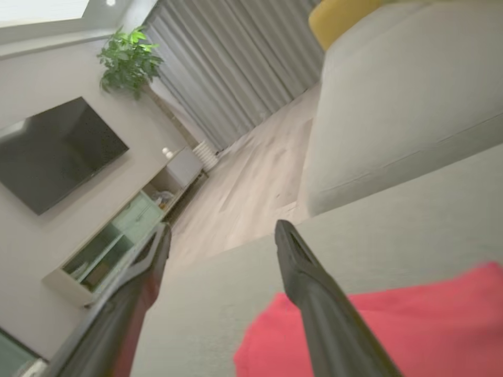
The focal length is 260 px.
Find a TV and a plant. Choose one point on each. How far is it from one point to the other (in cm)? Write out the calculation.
TV: at (47, 152), depth ~ 215.5 cm
Plant: at (126, 56), depth ~ 280.2 cm
Difference in the image plane ~ 127.4 cm
Depth difference = 280.2 - 215.5 = 64.7 cm
Straight-line distance = sqrt(difference in the image plane**2 + depth difference**2) = sqrt(127.4**2 + 64.7**2) = 142.9 cm
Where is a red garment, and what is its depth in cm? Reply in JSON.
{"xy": [463, 326], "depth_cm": 13.2}
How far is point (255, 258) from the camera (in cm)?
40.9
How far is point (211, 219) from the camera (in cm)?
194.3
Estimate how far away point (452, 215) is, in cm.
22.8
